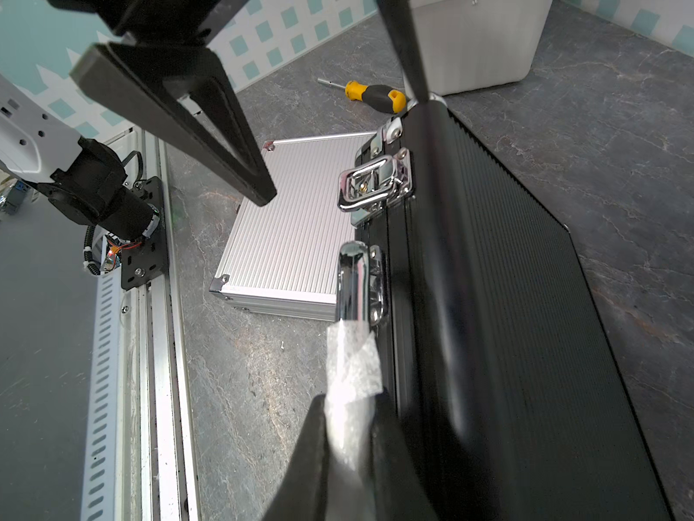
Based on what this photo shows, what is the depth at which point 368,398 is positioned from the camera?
0.251 ft

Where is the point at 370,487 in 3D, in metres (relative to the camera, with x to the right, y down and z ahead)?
(0.005, 0.049, 0.070)

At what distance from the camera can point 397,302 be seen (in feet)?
0.390

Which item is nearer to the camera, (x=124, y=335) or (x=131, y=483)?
(x=131, y=483)

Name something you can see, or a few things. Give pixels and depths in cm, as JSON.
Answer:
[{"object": "black plate", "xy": [150, 266], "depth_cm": 41.4}]

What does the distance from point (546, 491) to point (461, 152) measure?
0.417 feet

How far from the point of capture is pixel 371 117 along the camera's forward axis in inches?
17.69

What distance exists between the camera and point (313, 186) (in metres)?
0.331

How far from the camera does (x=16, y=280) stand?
0.488m

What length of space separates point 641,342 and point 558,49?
0.387m

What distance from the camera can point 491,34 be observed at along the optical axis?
1.133ft

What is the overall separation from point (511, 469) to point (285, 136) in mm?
493

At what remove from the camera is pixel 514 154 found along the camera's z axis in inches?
14.04

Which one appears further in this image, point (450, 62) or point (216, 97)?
point (450, 62)

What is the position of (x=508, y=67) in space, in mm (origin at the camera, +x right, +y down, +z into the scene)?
(213, -238, 381)

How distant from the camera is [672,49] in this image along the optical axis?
1.197 ft

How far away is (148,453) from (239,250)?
222mm

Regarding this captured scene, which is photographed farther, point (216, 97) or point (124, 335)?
point (124, 335)
